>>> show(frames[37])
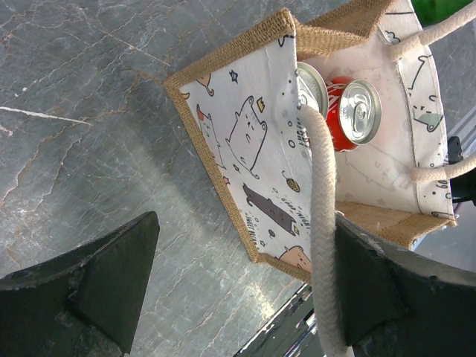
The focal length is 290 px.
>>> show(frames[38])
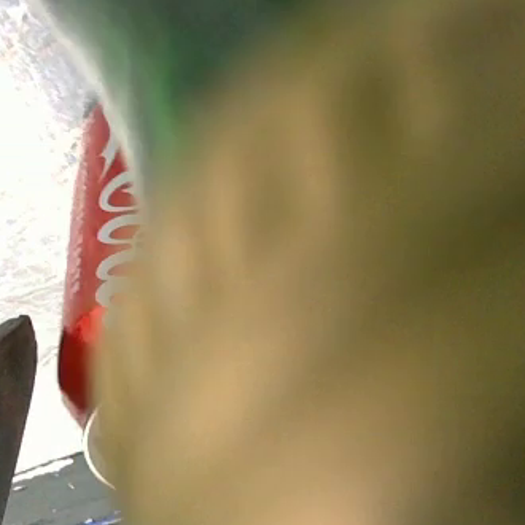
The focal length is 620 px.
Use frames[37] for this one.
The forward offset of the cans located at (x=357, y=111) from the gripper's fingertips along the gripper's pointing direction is 4 in.
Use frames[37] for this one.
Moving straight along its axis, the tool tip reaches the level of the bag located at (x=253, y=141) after 3 in.
